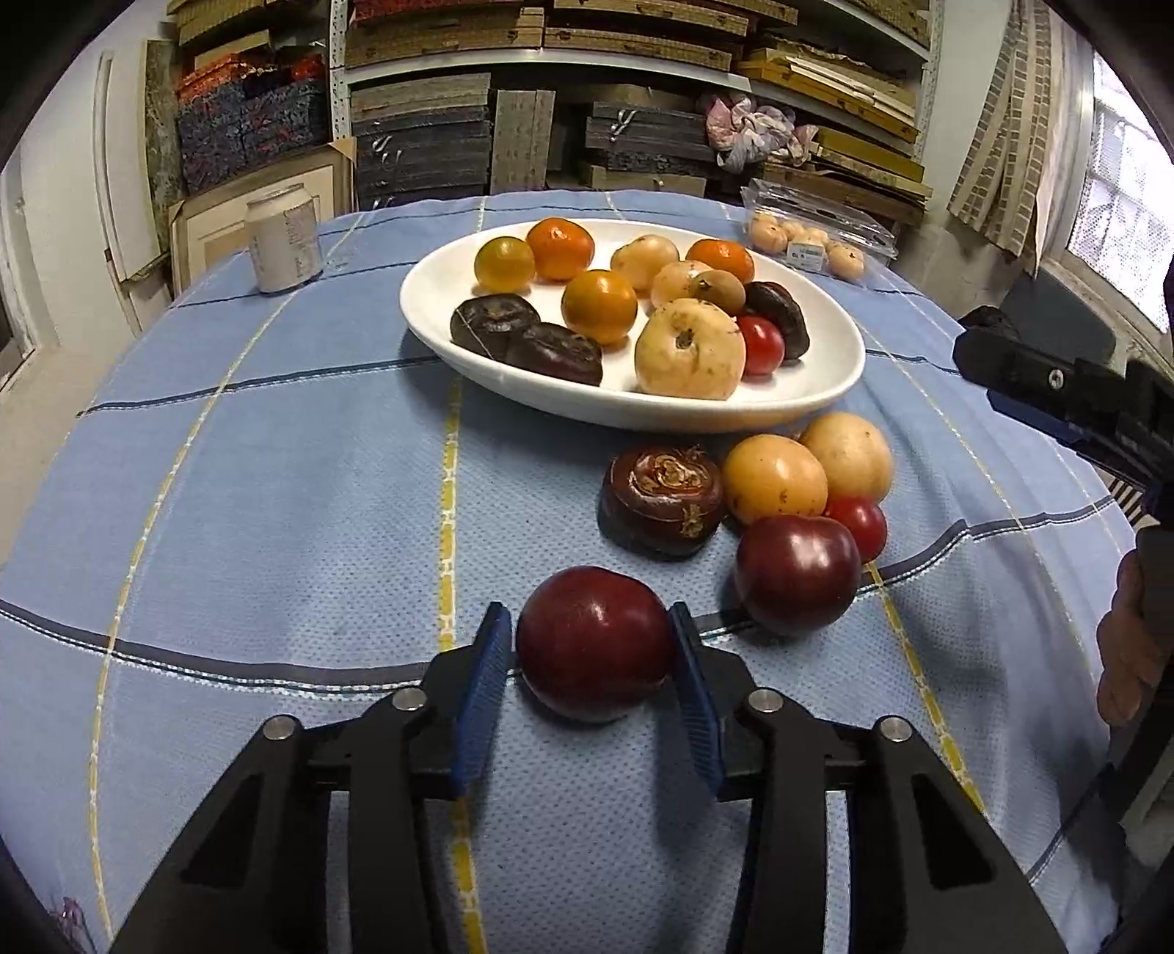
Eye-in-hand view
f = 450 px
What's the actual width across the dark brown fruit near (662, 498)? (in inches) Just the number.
1.6
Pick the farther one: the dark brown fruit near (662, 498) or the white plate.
white plate
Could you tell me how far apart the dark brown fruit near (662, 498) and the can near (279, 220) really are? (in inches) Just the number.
14.3
